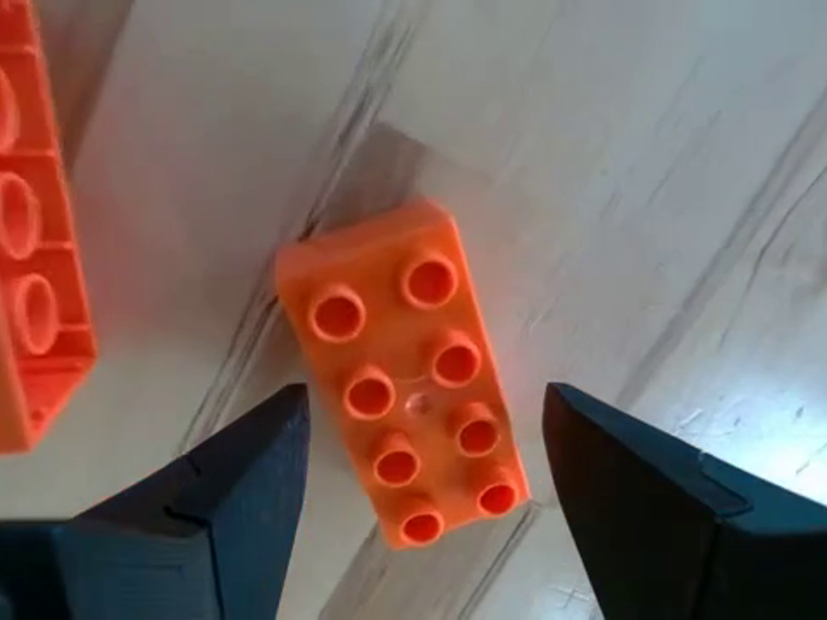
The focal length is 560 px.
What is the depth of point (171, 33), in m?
0.09
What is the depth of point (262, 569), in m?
0.08
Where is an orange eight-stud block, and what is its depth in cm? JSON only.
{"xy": [378, 295], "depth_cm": 9.3}
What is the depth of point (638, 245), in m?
0.12
